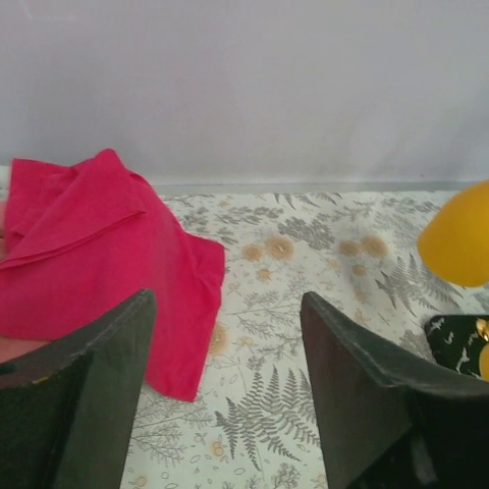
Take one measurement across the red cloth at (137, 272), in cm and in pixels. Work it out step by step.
Physical size ≈ 24.7 cm
Opposite edges: (6, 234), (220, 296)
Size in the image = √((220 - 6)² + (296 - 234)²) = 223 px
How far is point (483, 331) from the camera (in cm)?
49.9
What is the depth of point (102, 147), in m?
0.551
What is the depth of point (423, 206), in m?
0.662
